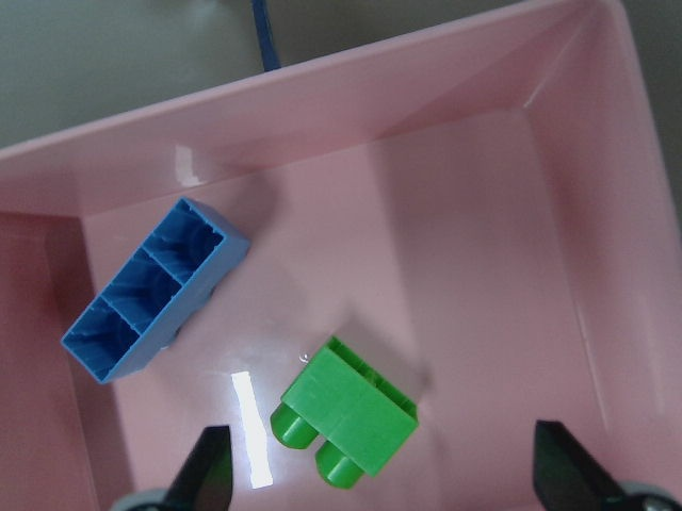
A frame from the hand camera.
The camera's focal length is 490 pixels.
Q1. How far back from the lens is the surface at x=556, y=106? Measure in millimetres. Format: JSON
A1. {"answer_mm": 247}

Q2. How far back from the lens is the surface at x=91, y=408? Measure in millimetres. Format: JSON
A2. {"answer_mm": 308}

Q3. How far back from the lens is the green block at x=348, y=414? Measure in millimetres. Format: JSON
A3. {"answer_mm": 261}

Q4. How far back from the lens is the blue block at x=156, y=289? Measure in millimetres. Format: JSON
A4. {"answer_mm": 280}

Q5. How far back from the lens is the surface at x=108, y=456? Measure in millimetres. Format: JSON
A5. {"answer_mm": 307}

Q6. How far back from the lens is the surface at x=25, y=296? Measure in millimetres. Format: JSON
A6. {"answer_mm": 290}

